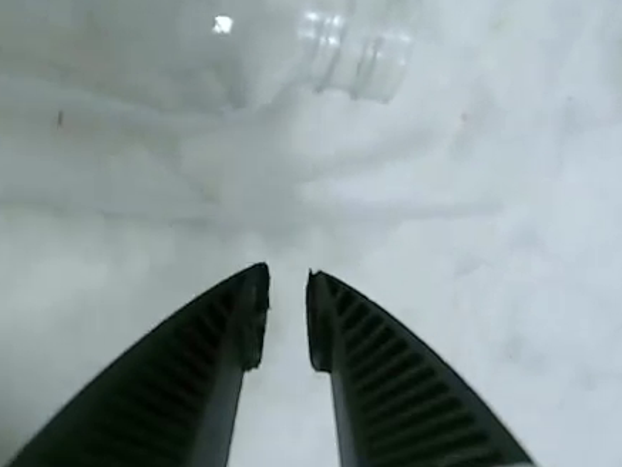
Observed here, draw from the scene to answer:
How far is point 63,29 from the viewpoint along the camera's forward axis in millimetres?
127

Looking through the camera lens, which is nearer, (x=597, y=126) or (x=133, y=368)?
(x=133, y=368)

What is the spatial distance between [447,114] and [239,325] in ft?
0.219

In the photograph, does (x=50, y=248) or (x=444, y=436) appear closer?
(x=444, y=436)

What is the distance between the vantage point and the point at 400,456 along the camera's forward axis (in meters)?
0.088

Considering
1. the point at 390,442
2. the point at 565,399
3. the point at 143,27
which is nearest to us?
the point at 390,442

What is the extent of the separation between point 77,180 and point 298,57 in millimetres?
54

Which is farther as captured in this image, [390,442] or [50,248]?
[50,248]

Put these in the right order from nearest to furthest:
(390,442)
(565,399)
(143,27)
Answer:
1. (390,442)
2. (143,27)
3. (565,399)

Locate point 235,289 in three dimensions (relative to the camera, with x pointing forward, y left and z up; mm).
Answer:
(127, 15, -11)

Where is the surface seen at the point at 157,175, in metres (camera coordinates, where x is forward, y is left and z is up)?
(0.141, 0.034, 0.013)

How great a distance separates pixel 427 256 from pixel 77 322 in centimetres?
8.3

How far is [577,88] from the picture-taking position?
14.5 cm

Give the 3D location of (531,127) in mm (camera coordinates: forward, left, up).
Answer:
(146, -51, 24)

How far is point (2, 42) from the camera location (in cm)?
12.7

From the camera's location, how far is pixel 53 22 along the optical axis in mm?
126

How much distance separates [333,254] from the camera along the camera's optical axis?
0.153 metres

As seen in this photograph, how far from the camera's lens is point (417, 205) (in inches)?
5.91

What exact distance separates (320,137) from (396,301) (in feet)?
0.146

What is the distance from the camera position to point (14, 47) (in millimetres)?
128

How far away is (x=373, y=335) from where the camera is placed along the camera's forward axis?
11.4 cm

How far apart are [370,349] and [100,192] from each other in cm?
7.0
